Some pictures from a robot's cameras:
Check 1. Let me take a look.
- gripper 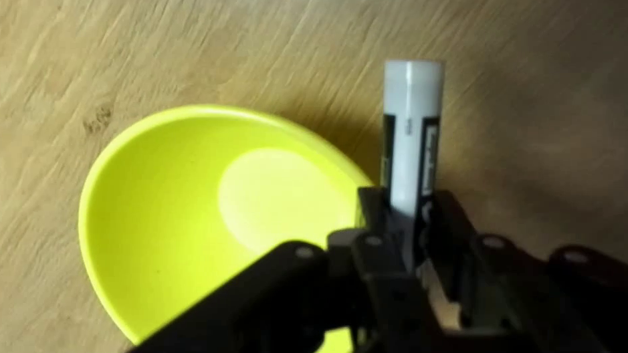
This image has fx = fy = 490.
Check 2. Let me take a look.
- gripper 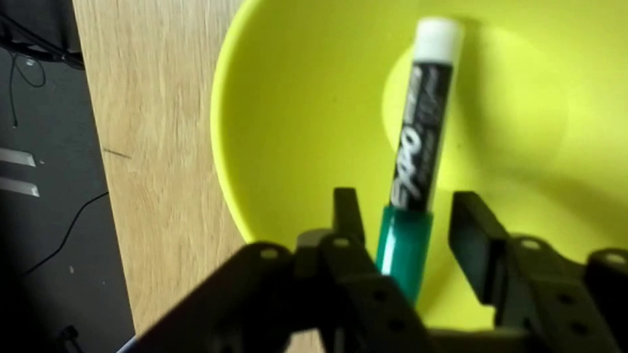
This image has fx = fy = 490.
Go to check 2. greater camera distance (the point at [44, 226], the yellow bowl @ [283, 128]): the point at [44, 226]
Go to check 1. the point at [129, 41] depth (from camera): 291 mm
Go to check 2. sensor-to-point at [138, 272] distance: 398 mm
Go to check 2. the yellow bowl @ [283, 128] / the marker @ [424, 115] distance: 60 mm
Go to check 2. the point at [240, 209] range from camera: 204 mm
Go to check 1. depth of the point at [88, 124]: 322 mm
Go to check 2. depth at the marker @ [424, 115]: 188 mm
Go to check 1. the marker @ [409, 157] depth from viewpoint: 151 mm
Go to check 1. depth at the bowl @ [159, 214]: 289 mm
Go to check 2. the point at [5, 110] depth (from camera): 2091 mm
